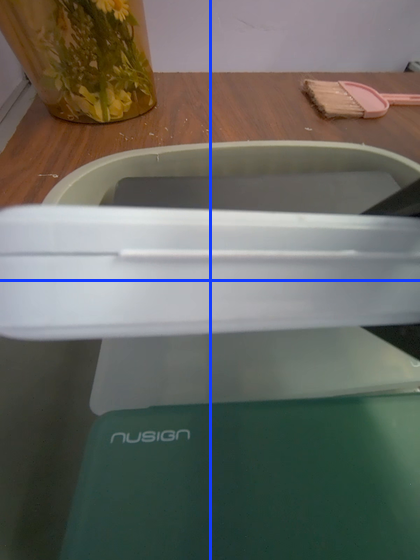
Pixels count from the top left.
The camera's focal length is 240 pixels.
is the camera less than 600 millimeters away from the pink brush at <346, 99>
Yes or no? Yes.
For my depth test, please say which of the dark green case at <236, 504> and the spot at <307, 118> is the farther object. The spot at <307, 118>.
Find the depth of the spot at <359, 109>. About 350 millimeters.
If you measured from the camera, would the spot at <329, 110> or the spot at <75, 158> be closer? The spot at <75, 158>.
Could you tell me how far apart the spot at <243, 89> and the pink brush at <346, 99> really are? About 165 millimeters.
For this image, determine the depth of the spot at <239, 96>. About 386 millimeters.
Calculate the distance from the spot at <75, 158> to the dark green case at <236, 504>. About 332 millimeters.
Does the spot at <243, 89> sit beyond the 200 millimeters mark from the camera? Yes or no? Yes.
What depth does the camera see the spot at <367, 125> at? About 345 millimeters.
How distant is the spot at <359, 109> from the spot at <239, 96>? About 183 millimeters.
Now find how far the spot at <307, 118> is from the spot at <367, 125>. About 89 millimeters.
